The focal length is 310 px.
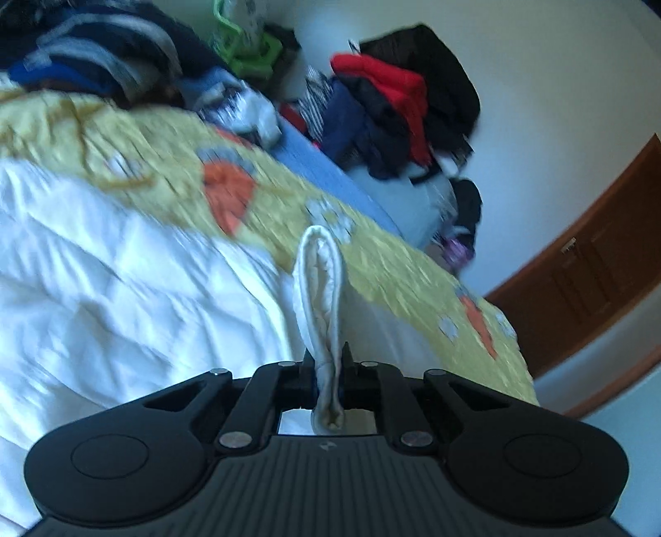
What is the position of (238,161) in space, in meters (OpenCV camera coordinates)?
(-0.141, -0.175, 0.445)

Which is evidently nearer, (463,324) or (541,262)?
(463,324)

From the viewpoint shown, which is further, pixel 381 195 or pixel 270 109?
pixel 381 195

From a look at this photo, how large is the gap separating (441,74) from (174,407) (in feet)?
5.28

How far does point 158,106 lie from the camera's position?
41.0cm

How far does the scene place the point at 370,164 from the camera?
4.384 feet

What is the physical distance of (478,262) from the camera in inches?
74.36

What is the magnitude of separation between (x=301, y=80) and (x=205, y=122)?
5.986ft

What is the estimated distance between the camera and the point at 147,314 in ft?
0.70

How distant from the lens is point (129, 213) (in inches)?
8.86

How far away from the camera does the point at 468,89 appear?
1.29 meters

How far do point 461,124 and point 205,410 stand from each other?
1734mm

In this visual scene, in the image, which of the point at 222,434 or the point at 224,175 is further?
the point at 224,175

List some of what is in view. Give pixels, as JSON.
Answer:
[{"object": "small cream-white knitted sock", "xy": [319, 298]}]

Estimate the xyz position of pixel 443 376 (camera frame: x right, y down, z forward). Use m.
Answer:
(0.036, 0.032, 0.089)

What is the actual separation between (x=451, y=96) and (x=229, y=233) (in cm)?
142.6

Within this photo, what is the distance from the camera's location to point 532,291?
1798 millimetres

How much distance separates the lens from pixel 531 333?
6.132ft
